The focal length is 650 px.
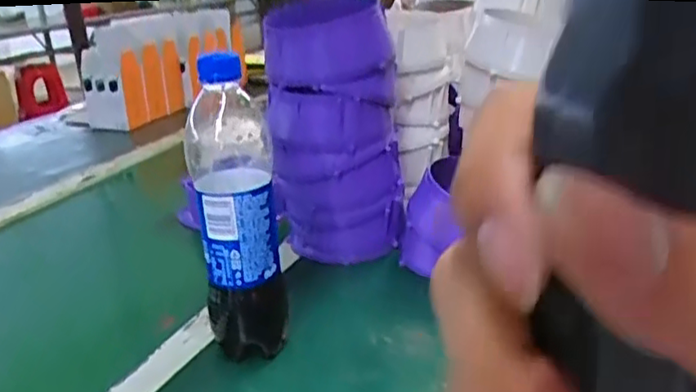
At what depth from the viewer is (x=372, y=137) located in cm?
57.3

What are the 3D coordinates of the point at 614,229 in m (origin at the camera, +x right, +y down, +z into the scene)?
(0.038, 0.005, 0.093)

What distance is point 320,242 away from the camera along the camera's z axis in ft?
2.094

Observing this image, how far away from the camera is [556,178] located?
9.3 cm

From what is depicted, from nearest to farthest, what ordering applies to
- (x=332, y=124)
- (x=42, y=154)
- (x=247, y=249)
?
(x=247, y=249)
(x=332, y=124)
(x=42, y=154)

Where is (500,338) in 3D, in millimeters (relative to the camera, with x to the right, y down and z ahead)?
(25, 24, 108)

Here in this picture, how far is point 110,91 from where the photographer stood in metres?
1.096

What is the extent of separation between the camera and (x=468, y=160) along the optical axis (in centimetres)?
11.3

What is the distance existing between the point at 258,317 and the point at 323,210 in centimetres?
14.0

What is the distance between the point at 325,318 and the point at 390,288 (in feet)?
0.209

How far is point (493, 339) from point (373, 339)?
41.7 centimetres

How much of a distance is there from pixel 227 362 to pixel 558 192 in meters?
0.440

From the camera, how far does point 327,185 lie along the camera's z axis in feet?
1.960

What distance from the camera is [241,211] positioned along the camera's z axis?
44.4 centimetres

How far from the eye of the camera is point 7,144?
1.112 meters

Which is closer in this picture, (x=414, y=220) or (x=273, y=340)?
(x=273, y=340)

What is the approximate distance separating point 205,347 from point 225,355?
1.7 cm

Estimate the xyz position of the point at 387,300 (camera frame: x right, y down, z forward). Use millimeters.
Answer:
(33, 87, 547)

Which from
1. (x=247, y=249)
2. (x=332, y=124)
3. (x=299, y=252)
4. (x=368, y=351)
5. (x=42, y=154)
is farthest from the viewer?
(x=42, y=154)

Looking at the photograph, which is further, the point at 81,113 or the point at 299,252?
the point at 81,113

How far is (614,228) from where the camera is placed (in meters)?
0.093

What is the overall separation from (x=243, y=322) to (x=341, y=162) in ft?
0.538
